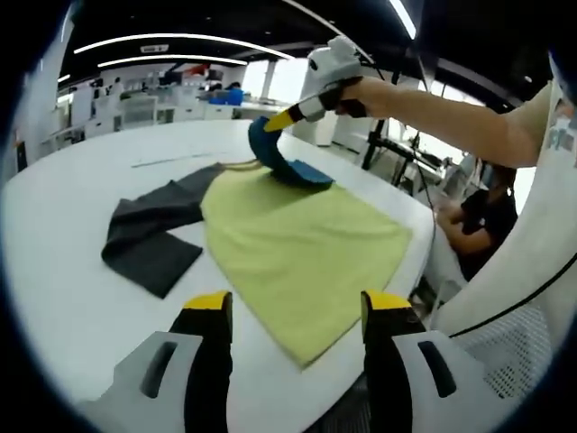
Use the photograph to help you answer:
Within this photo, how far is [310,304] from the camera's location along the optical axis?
0.625 feet

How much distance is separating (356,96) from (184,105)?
230.3 cm

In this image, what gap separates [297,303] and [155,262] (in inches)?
6.96

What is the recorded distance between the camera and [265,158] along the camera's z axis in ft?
1.092

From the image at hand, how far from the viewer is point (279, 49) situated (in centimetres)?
390.3

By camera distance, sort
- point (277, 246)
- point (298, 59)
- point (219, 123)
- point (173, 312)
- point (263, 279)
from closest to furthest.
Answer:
point (173, 312), point (263, 279), point (277, 246), point (219, 123), point (298, 59)

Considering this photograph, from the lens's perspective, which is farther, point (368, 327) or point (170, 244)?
point (170, 244)

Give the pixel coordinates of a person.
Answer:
(478,216)

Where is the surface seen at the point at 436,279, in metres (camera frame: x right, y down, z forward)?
(0.607, 0.282, 0.628)

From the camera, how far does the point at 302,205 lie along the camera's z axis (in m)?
0.358

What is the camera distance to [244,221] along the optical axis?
0.925ft

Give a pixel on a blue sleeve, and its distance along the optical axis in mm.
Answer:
(279, 162), 355 mm

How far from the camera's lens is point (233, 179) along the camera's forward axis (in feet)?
1.249

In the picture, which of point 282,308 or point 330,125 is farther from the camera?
point 330,125

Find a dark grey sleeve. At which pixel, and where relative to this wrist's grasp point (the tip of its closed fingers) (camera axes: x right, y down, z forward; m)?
(149, 234), offset (-0.200, -0.021, 0.082)

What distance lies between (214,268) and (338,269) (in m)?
0.157

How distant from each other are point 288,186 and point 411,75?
15.856 feet

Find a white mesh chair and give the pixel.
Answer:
(514, 347)

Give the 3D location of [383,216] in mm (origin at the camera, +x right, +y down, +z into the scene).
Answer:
(195, 5, 397)

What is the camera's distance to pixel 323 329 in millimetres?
166

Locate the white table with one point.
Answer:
(63, 298)

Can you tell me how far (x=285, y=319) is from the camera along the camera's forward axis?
0.170 meters
